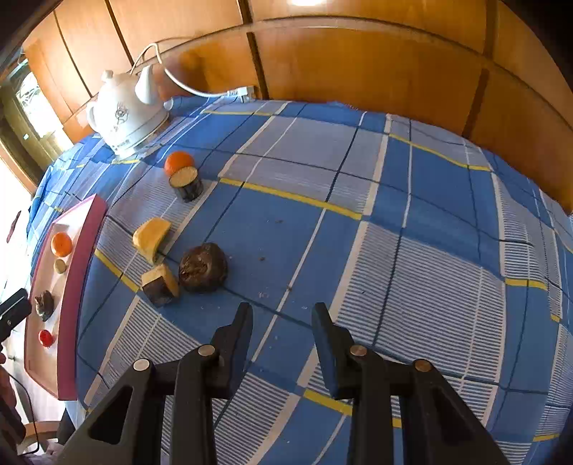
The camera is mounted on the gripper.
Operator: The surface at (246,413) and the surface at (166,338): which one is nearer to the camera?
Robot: the surface at (246,413)
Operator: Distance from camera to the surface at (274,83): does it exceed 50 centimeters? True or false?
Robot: false
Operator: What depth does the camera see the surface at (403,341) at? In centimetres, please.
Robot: about 13.7 centimeters
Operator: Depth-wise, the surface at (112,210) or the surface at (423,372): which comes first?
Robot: the surface at (423,372)
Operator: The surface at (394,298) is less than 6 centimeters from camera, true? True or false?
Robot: false
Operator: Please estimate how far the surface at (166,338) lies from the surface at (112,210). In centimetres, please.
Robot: about 19.8 centimeters
